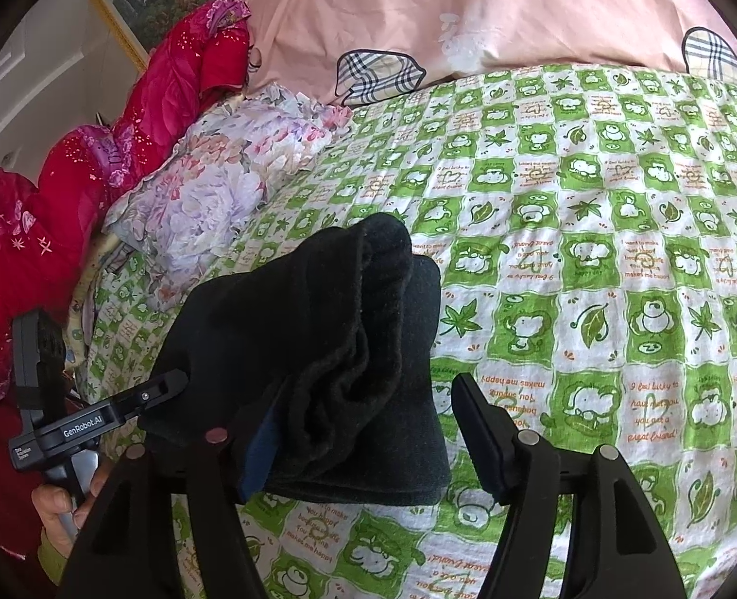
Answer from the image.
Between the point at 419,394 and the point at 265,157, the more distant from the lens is the point at 265,157.
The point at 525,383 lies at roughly 0.134 m from the camera.
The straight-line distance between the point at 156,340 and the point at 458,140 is 0.478 m.
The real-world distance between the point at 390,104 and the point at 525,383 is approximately 0.428 m.
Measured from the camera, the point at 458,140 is 0.267 m away.
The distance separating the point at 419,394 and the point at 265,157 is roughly 0.449 m.
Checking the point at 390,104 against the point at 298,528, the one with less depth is the point at 298,528.
